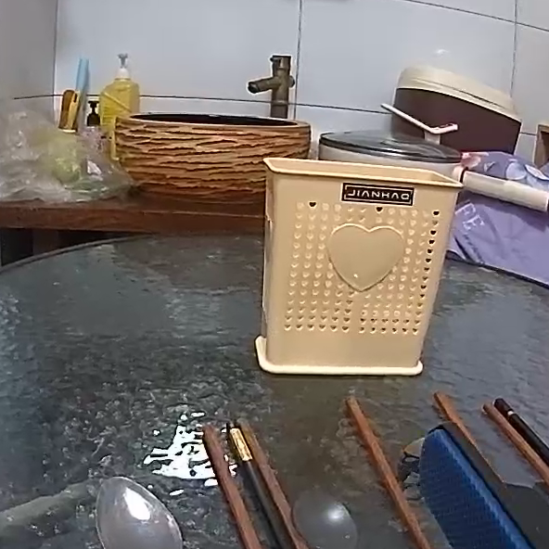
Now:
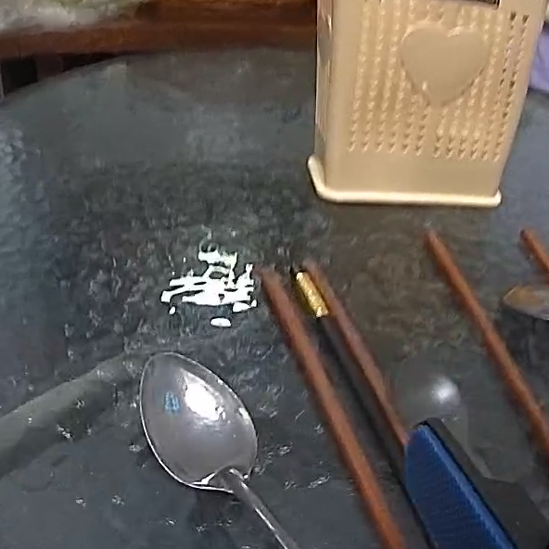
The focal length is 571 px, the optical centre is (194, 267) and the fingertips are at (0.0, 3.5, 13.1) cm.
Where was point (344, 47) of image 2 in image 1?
[281, 246]
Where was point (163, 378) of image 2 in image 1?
[114, 494]
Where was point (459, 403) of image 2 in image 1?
[350, 526]
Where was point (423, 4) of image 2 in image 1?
[347, 207]
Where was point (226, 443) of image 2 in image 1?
[159, 543]
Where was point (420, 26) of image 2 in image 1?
[344, 226]
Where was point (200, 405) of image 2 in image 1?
[140, 514]
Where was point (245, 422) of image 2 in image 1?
[174, 529]
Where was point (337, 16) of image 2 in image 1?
[276, 220]
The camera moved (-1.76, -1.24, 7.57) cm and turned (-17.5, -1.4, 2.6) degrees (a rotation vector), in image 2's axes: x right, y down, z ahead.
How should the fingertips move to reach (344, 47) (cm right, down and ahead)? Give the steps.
In image 1: (281, 246)
Lens distortion: too large to triangulate
Depth by eye ≈ 29.7 cm
Right of the camera ≈ 8.5 cm
Down from the camera ≈ -12.4 cm
Offset = (right, down, depth) - fingertips = (8.5, -12.4, 29.7) - (0.0, 3.5, 13.1) = (8.5, -15.9, 16.6) cm
Would closing now pinch that exact spot? no
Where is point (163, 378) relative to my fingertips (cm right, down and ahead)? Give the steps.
In image 1: (114, 494)
Lens distortion: too large to triangulate
Depth by eye ≈ 20.1 cm
Right of the camera = (x - centre x) × depth / focal length = (163 - 194) × 20.1 / 571 = -1.1 cm
Down from the camera = (y - centre y) × depth / focal length = (378 - 267) × 20.1 / 571 = 3.9 cm
Offset = (right, down, depth) - fingertips = (-1.1, 3.9, 20.1) - (0.0, 3.5, 13.1) = (-1.1, 0.4, 7.0) cm
Would closing now pinch that exact spot? no
